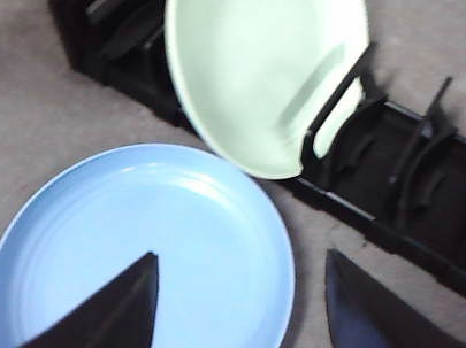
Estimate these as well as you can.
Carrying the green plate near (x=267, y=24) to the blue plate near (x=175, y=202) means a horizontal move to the left in the frame.
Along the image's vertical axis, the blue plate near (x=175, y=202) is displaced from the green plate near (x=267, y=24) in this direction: down.
